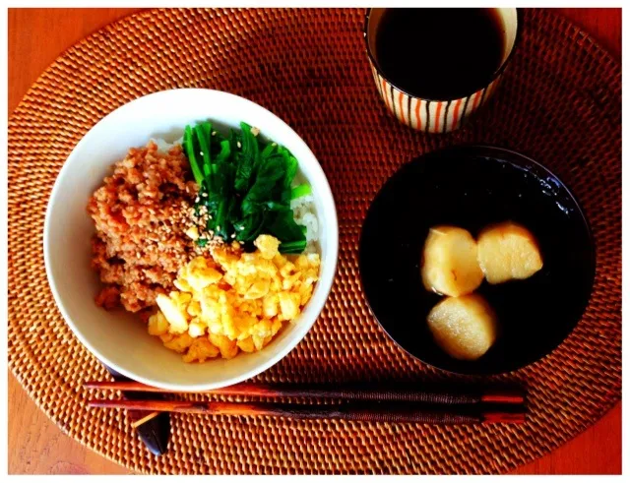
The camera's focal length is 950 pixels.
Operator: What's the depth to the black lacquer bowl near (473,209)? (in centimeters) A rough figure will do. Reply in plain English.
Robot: About 47 cm from the camera.
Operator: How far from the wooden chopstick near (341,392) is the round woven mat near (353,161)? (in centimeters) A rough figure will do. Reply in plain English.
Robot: Close to 12 cm.
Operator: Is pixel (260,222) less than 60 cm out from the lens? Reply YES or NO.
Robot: YES
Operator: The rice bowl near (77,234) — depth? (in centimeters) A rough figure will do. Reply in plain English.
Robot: About 49 cm.
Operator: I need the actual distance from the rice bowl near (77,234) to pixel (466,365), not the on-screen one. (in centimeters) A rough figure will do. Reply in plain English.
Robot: Close to 21 cm.
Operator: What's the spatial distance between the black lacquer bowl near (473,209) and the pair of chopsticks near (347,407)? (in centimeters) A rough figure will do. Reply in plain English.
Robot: Looks like 12 cm.
